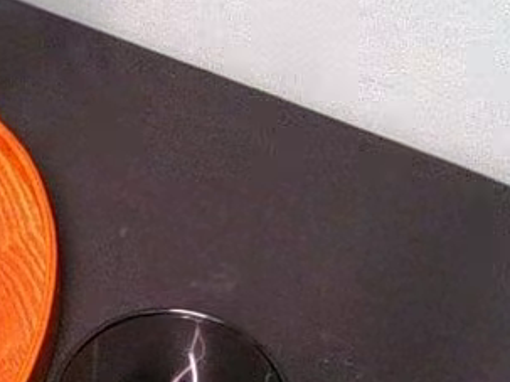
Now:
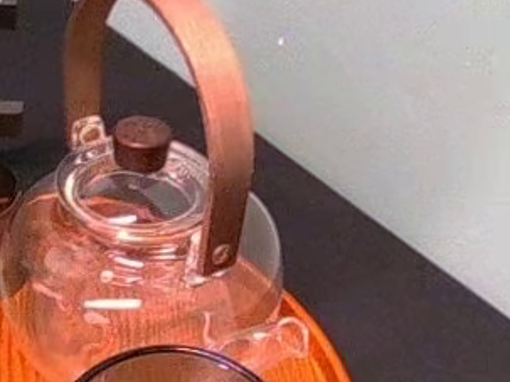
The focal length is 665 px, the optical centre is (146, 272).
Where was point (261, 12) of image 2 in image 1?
out of view
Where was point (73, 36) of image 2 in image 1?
out of view
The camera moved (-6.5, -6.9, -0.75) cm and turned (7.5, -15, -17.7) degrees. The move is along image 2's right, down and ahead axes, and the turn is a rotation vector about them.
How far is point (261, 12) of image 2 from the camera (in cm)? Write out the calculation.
Same point in image 1: out of view, so can't triangulate
Depth by eye ≈ 51.4 cm
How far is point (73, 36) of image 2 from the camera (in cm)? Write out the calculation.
Same point in image 1: out of view, so can't triangulate
Depth by eye ≈ 31.0 cm
